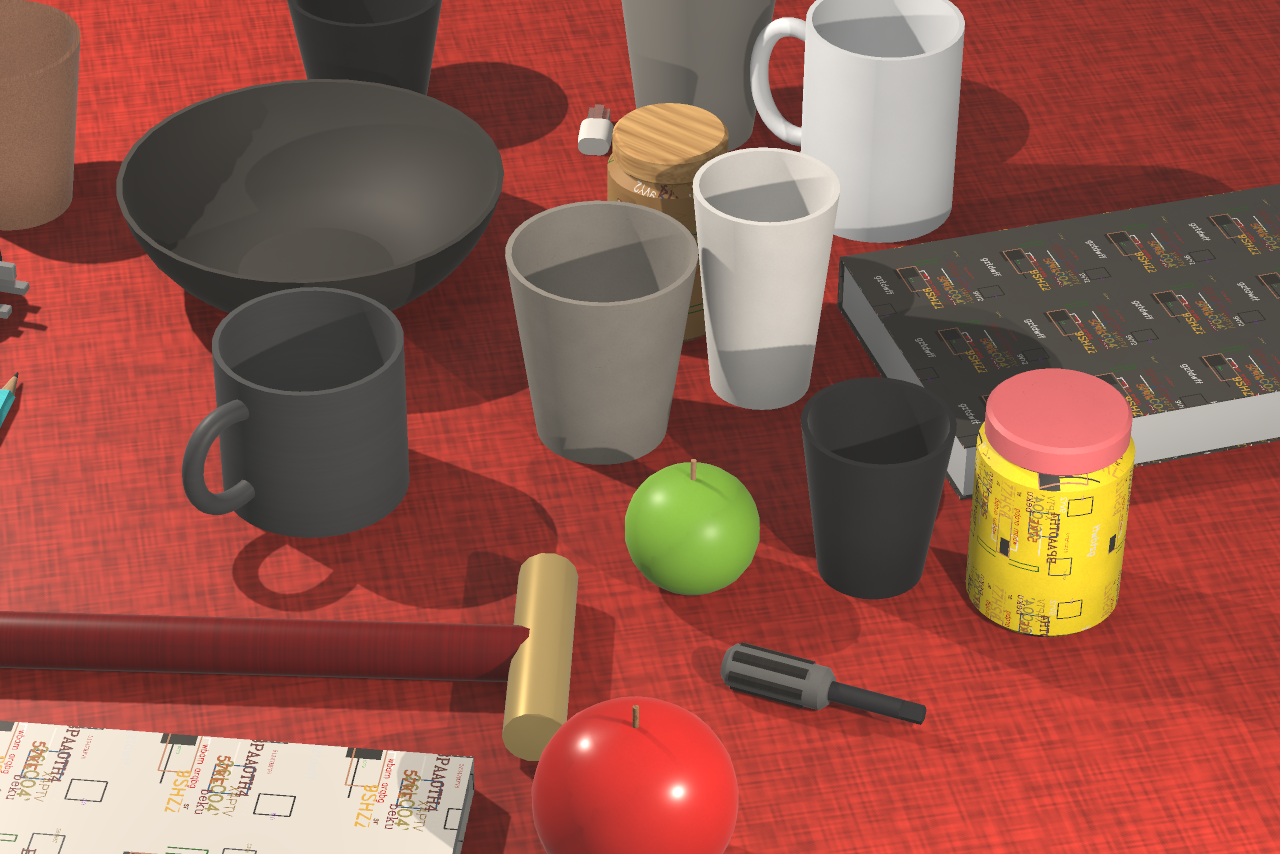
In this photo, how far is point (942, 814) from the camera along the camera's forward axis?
1416 mm

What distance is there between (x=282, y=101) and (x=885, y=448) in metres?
0.43

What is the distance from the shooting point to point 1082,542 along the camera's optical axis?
1474mm

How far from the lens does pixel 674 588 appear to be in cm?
151.5

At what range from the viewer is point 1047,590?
1.49 m

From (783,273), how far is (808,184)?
57 mm

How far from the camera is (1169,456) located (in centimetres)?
161.9

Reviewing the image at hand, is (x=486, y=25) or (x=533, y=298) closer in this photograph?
(x=533, y=298)

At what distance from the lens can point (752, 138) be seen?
73.16 inches

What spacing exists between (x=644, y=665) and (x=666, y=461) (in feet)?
0.50

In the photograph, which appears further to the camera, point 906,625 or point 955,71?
point 955,71

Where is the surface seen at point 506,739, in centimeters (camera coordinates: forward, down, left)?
(143.5, 13.3, 5.7)

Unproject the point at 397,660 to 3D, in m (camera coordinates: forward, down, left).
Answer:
(1.468, 0.101, 0.105)

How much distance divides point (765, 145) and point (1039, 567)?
0.44 metres

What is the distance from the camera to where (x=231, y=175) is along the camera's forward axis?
177.7cm

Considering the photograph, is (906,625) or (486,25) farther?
(486,25)

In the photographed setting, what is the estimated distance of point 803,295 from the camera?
5.286ft
